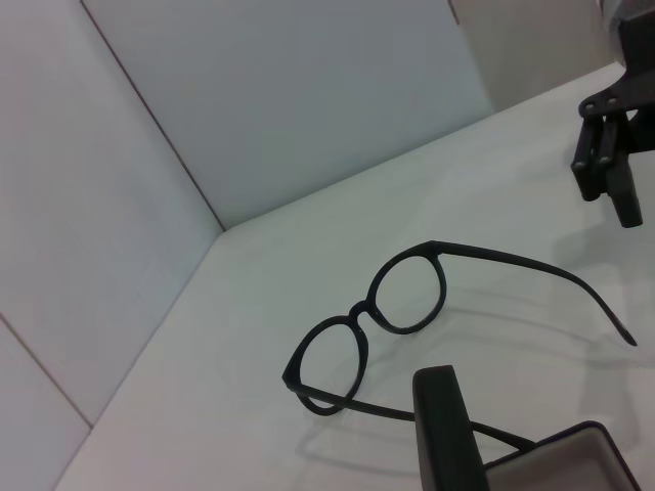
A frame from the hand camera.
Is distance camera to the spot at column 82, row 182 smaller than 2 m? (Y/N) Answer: Y.
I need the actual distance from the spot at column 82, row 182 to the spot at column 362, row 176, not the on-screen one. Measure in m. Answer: 0.337 m.
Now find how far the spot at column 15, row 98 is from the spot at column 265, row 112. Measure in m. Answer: 0.301 m.
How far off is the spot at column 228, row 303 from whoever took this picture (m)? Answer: 0.645 m.
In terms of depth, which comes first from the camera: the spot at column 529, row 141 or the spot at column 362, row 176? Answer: The spot at column 529, row 141.
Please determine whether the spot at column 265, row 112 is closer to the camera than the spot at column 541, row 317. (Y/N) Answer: N.
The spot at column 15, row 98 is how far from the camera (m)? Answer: 0.592 m.
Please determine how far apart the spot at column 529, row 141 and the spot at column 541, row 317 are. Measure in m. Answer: 0.301 m.
